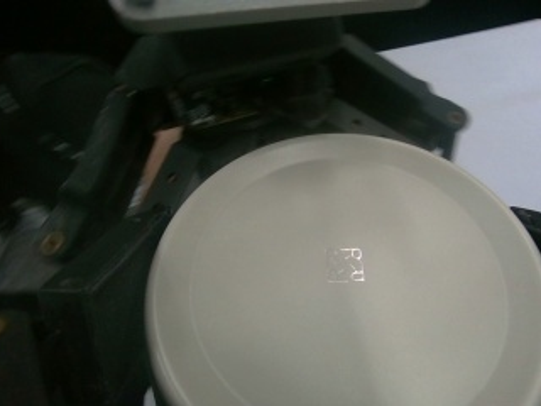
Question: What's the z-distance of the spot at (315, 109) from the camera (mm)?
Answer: About 113 mm

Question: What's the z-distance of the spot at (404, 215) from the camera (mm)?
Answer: About 75 mm

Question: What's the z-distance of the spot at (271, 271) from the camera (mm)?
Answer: About 70 mm

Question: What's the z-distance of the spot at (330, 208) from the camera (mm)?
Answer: About 77 mm

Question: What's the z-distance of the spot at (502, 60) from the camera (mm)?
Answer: About 407 mm

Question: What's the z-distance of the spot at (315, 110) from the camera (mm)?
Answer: About 114 mm

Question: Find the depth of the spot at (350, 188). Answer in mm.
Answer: About 80 mm

